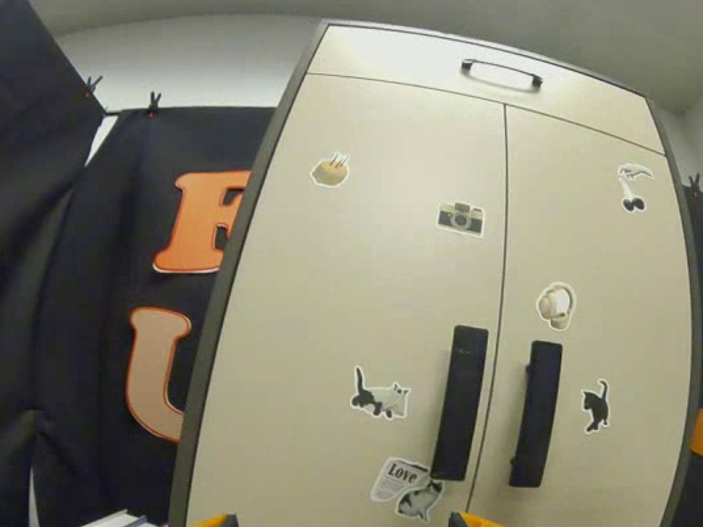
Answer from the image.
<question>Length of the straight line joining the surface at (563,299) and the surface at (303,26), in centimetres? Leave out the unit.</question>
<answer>223.6</answer>
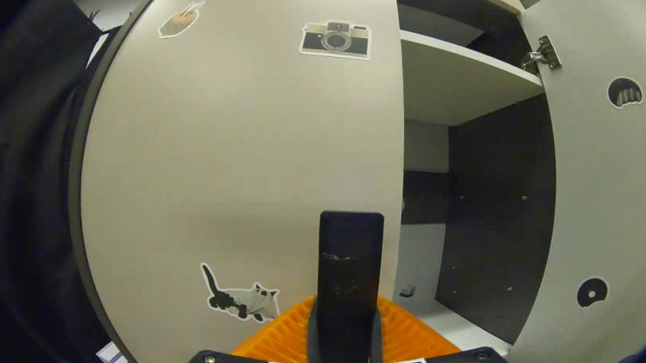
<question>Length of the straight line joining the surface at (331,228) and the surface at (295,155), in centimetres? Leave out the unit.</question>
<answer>6.2</answer>
